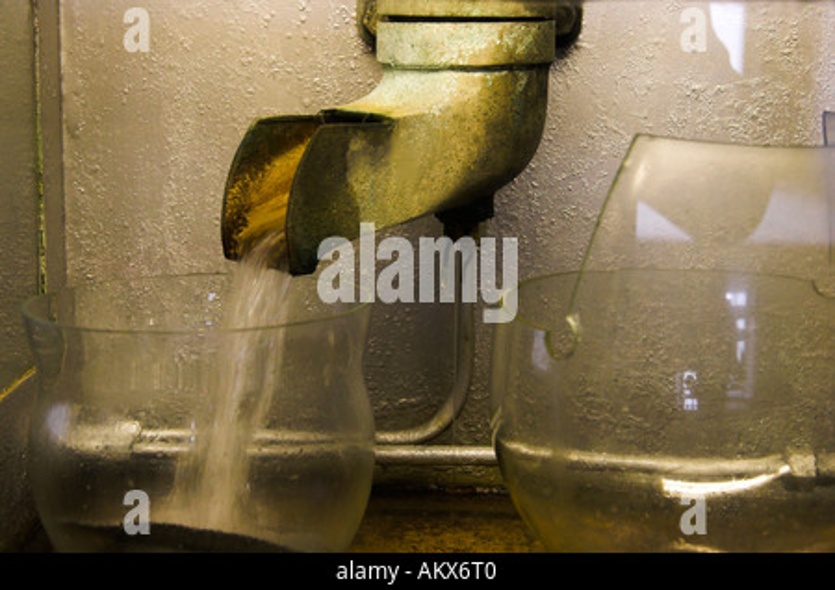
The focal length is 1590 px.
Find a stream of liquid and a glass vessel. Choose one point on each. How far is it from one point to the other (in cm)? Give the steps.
Stream of liquid: pixel (236, 392), depth: about 87.9 cm
Glass vessel: pixel (199, 420), depth: about 88.7 cm
Offset across the image: about 2.7 cm
Depth offset = 88.7 - 87.9 = 0.8 cm
Total distance = sqrt(offset across the image^2 + depth offset^2) = sqrt(2.7^2 + 0.8^2) = 2.8 cm
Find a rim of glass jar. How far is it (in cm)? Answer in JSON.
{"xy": [173, 333], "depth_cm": 85.0}
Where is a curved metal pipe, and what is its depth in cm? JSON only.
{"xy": [398, 136], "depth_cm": 91.4}
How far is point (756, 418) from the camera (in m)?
0.91
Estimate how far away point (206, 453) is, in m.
0.90
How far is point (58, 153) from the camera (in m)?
1.12
